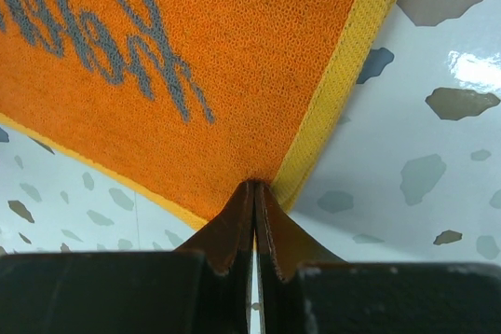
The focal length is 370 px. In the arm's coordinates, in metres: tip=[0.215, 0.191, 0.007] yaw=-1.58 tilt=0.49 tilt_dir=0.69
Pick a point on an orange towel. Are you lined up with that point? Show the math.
Orange towel: at (182, 53)
Spot straight below the gripper: (256, 187)
Error right in the image ≈ -0.025 m
Error up in the image ≈ 0.055 m
Image right, in the arm's axes = (cos(yaw), sin(yaw)) = (cos(-1.58), sin(-1.58)) = (-0.009, -1.000)
Image up, in the arm's axes = (-sin(yaw), cos(yaw)) = (1.000, -0.009)
Move = error right * image right + error up * image up = -0.025 * (-0.009, -1.000) + 0.055 * (1.000, -0.009) = (0.055, 0.025) m
Target = tip + move = (0.215, 0.191) + (0.055, 0.025) = (0.270, 0.216) m
Length of the move = sqrt(0.055^2 + 0.025^2) = 0.060 m
Lined up (within 0.02 m)? 0.060 >= 0.02, so no
